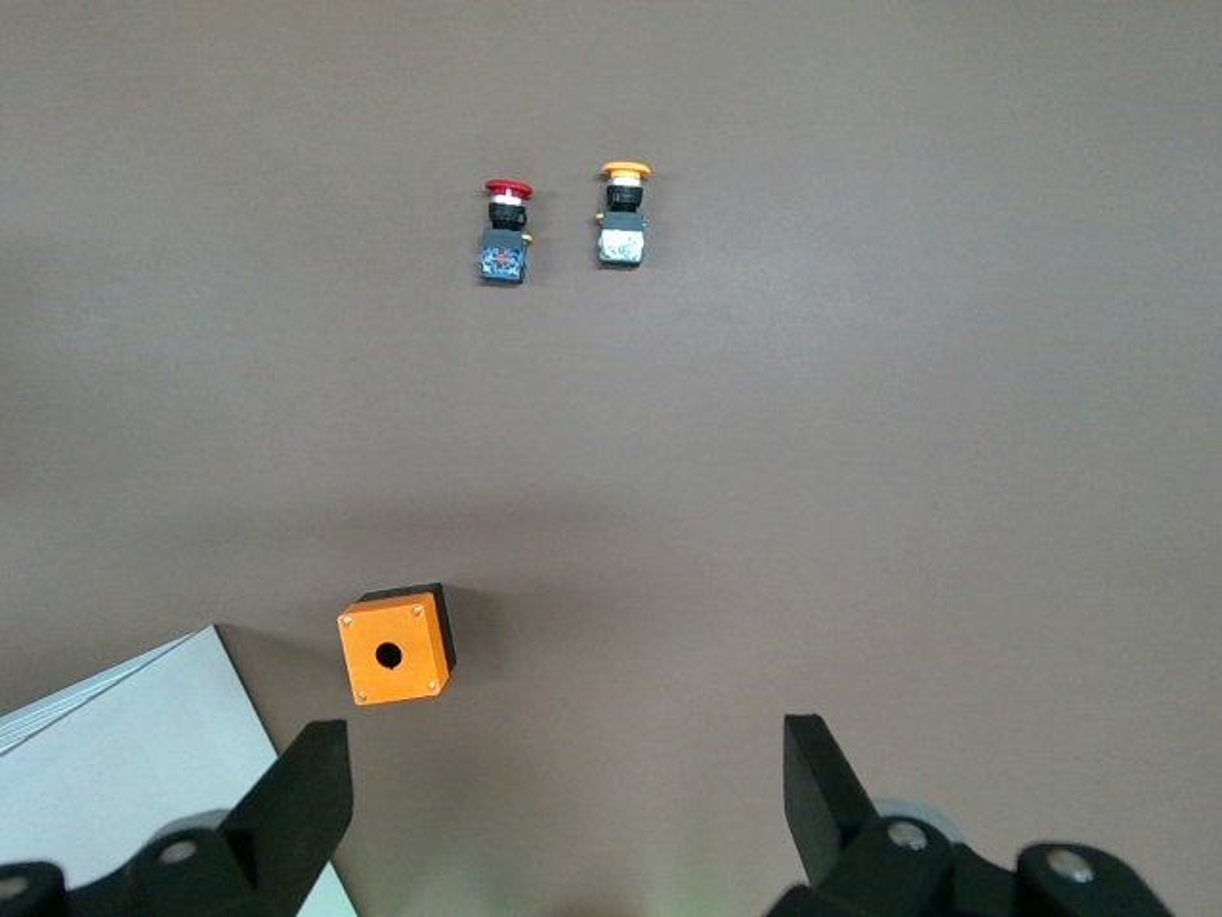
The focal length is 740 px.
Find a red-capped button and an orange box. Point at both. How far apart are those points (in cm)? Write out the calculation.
Red-capped button: pixel (503, 186), depth: about 58.2 cm
Orange box: pixel (396, 640), depth: about 59.4 cm
Difference across the image: about 37.2 cm
Depth difference = 59.4 - 58.2 = 1.2 cm
Total distance = sqrt(difference across the image^2 + depth difference^2) = sqrt(37.2^2 + 1.2^2) = 37.2 cm
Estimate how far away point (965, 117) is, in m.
0.604
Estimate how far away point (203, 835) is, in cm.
10.6
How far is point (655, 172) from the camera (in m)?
0.611
